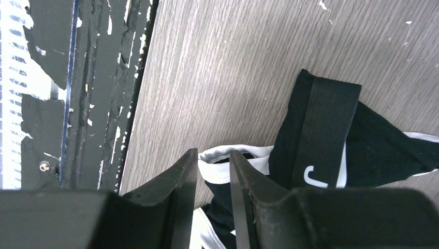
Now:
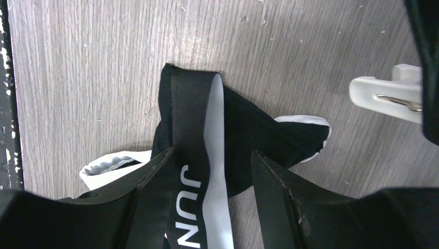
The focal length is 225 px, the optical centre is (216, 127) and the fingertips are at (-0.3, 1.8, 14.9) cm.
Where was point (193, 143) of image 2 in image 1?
[326, 147]
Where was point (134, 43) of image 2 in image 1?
[274, 47]
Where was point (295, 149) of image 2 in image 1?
[418, 164]
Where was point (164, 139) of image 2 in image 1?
[290, 138]
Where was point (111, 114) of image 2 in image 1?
[231, 108]
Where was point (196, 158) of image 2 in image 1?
[325, 162]
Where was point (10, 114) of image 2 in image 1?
[131, 96]
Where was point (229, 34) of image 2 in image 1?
[368, 51]
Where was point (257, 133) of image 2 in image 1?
[376, 144]
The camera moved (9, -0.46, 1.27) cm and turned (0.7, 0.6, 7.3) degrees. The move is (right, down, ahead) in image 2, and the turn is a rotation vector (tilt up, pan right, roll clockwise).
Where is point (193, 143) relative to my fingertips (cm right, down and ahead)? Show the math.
Same point in image 1: (326, 147)
Lens distortion: small
With the camera's turn undone = (326, 147) rotated by (-0.7, -0.6, -7.3) degrees = (325, 136)
Parallax in x = 325 − 193 = 132 px
Pixels from centre = 325 − 216 = 109 px
Depth = (focal length × move right − pixels from centre × move ahead) / parallax = (225 × 9 − 109 × 1.27) / 132 = (2025 − 138.43) / 132 = 1886.57 / 132 = 14.3 cm
Right of the camera = (x − centre x) × depth / focal length = (193 − 216) × 14.3 / 225 = -1.5 cm
Down from the camera = (y − centre y) × depth / focal length = (143 − 127) × 14.3 / 225 = 1.0 cm
From the fingertips = (right, down, depth) − fingertips = (-1.5, 1.0, 14.3) − (-0.3, 1.8, 14.9) = (-1.2, -0.8, -0.6) cm
Between the fingers? maybe
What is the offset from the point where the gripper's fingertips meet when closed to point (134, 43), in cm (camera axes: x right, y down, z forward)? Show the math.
Same point in image 1: (274, 47)
Lens distortion: small
With the camera's turn undone = (274, 47) rotated by (-0.7, -0.6, -7.3) degrees = (261, 44)
Parallax in x = 261 − 134 = 127 px
Pixels from centre = 261 − 216 = 45 px
Depth = (focal length × move right − pixels from centre × move ahead) / parallax = (225 × 9 − 45 × 1.27) / 127 = (2025 − 57.15) / 127 = 1967.85 / 127 = 15.5 cm
Right of the camera = (x − centre x) × depth / focal length = (134 − 216) × 15.5 / 225 = -5.6 cm
Down from the camera = (y − centre y) × depth / focal length = (43 − 127) × 15.5 / 225 = -5.8 cm
From the fingertips = (right, down, depth) − fingertips = (-5.6, -5.8, 15.5) − (-0.3, 1.8, 14.9) = (-5.3, -7.6, 0.6) cm
Between the fingers? no
